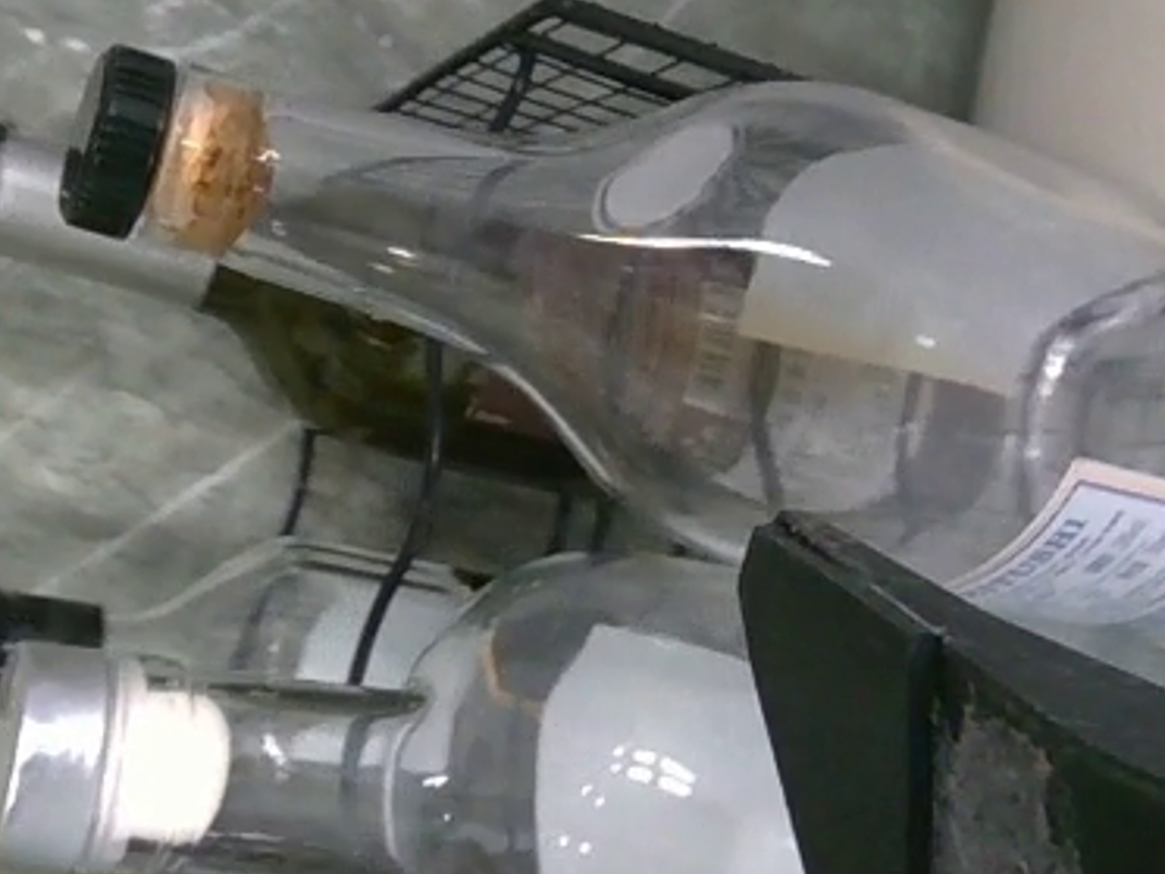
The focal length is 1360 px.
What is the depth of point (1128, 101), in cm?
31.4
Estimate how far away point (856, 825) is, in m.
0.111
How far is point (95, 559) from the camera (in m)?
0.363
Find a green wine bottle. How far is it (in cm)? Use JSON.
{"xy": [336, 358], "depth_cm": 32.3}
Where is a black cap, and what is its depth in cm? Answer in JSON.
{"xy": [126, 108], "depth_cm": 19.6}
